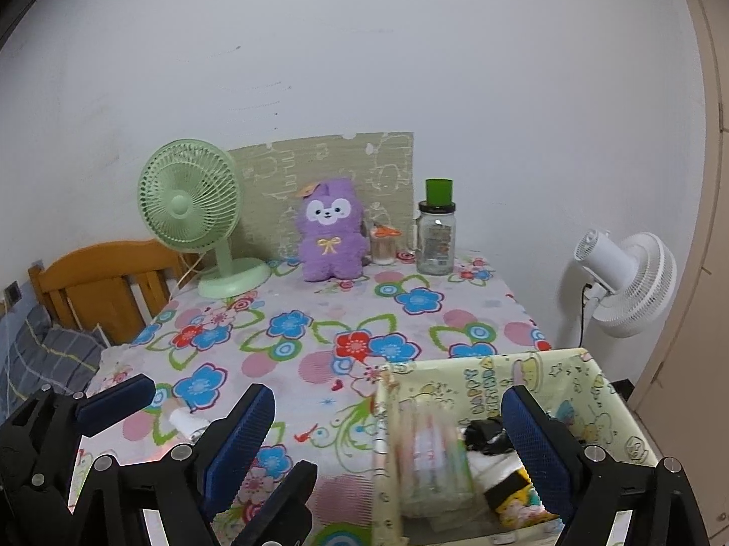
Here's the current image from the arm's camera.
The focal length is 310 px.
Find the distance between the green lid at pixel (438, 187) and the green desk fan at pixel (190, 192). (in centimeters) A rough figure will do. Digits only.
Answer:
44
Set the gripper width for the purple plush: how wide is it? (in centimeters) A rough figure will do. Digits only.
Answer:
13
Estimate the distance from the camera to the green lid. (in centimeters) A rough figure will do. Digits only.
Answer:
54
What distance separates the purple plush from the camera? (in centimeters) A rough figure will do. Digits only.
Answer:
59
